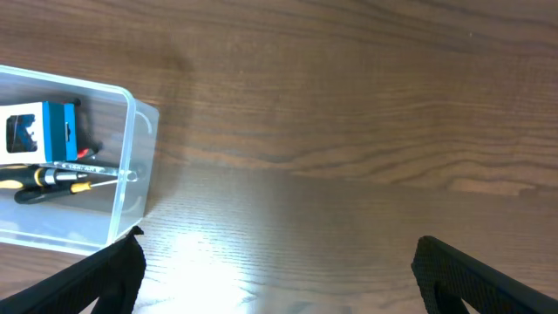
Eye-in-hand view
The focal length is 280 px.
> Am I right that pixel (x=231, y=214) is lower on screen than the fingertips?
No.
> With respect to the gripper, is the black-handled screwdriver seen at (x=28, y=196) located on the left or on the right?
Left.
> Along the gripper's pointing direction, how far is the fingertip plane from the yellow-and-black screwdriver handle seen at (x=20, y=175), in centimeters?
Approx. 24.6 cm.
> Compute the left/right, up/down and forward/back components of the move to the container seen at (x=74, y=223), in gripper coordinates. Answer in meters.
Left by 0.290 m, down by 0.183 m, forward by 0.250 m.
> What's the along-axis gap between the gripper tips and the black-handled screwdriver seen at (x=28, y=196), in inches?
Approx. 9.7 in.
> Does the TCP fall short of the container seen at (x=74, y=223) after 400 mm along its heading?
No.
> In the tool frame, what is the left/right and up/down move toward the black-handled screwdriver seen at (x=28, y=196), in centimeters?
Left by 33.5 cm, down by 13.5 cm.
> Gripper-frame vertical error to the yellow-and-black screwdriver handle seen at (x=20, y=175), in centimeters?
Down by 10.3 cm.
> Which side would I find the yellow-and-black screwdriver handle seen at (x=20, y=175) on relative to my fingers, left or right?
Left.
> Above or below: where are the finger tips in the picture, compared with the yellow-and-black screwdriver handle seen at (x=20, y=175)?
Below.
